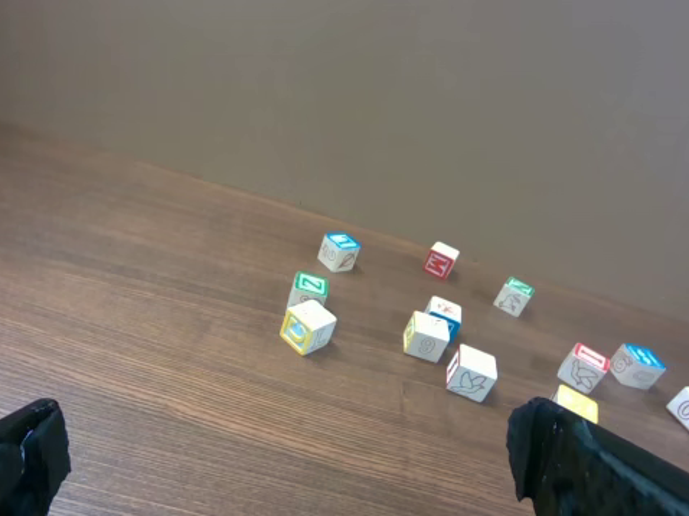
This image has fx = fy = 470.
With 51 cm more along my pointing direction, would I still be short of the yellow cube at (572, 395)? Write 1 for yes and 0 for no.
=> 0
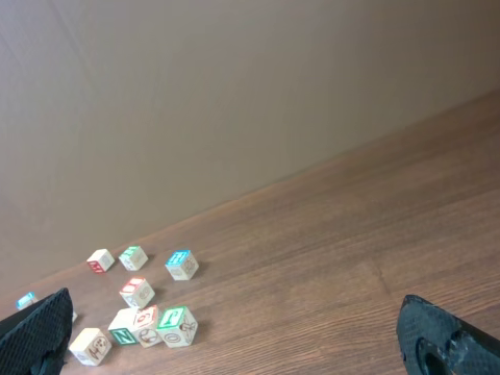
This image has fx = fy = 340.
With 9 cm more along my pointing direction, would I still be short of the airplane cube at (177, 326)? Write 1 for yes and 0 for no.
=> 1
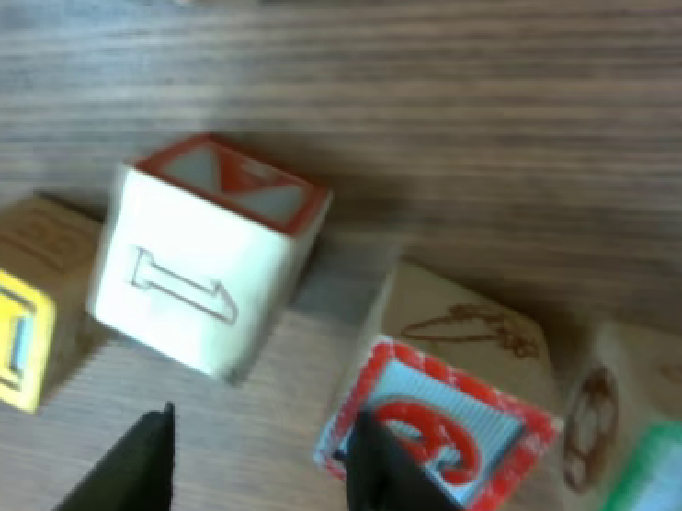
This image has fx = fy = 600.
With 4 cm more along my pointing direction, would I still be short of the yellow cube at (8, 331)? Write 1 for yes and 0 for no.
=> 0
